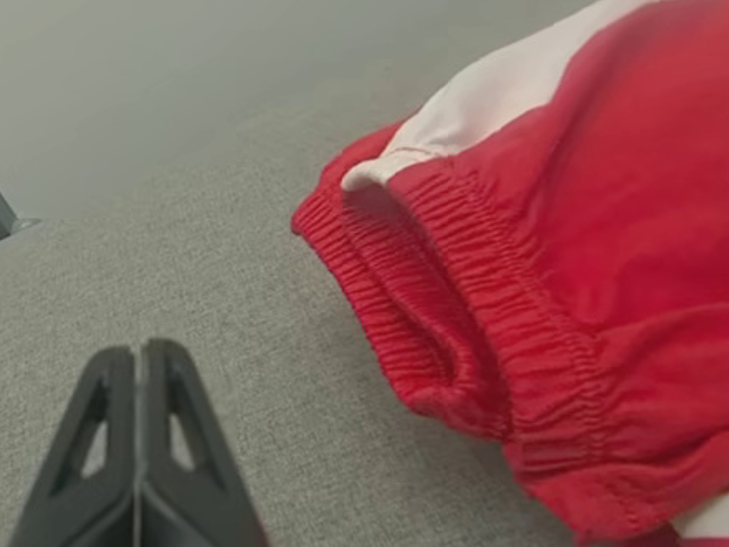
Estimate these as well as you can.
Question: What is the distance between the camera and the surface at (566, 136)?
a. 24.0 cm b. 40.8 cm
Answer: a.

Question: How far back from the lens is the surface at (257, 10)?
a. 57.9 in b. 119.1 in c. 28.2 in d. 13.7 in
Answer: c.

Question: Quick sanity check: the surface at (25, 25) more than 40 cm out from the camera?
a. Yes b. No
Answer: a.

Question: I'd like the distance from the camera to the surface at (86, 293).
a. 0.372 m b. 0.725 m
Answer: a.

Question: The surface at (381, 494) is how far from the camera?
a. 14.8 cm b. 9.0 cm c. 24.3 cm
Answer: c.

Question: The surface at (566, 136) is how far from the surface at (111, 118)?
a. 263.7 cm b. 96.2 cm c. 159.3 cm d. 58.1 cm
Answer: d.

